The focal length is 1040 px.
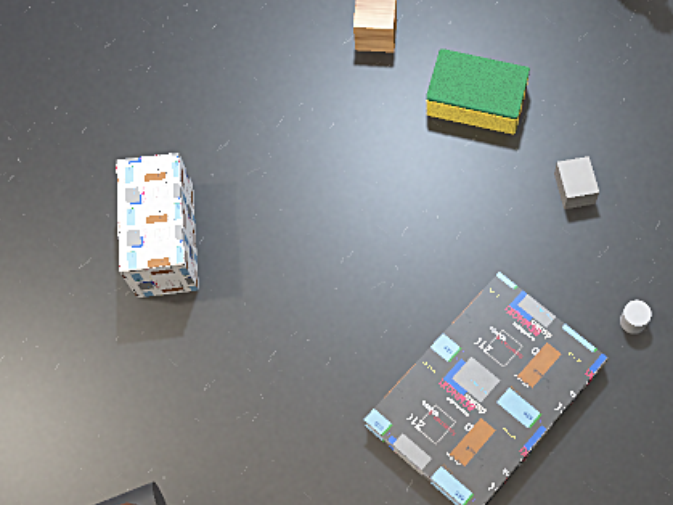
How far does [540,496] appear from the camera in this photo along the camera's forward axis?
3.426 feet

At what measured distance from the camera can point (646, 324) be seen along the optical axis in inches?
42.75

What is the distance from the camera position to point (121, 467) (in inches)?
43.06

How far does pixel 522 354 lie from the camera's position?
1.08 meters

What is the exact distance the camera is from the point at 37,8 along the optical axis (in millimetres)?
1336

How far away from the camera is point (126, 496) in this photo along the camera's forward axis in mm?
917

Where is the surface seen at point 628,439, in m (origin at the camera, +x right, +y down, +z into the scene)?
(0.305, 0.196, 1.060)

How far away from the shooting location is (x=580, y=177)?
1.16m

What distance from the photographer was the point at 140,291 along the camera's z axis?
1154 mm

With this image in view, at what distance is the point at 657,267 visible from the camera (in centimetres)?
113.4
